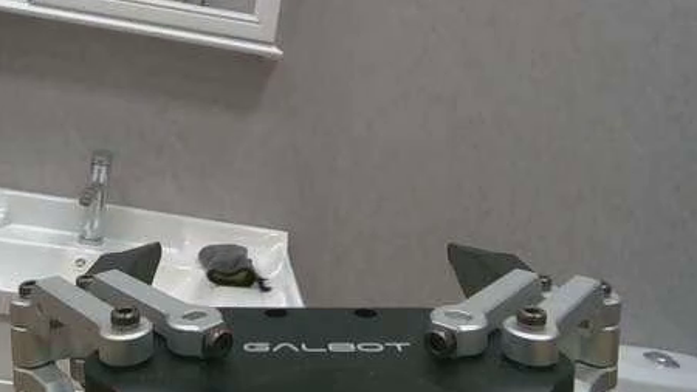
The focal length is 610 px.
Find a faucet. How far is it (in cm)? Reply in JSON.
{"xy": [92, 200], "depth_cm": 107.4}
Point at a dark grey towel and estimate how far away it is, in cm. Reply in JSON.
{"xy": [226, 262], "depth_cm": 106.6}
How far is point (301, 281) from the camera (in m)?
1.263
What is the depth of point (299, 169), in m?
1.254
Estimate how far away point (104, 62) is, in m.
1.224
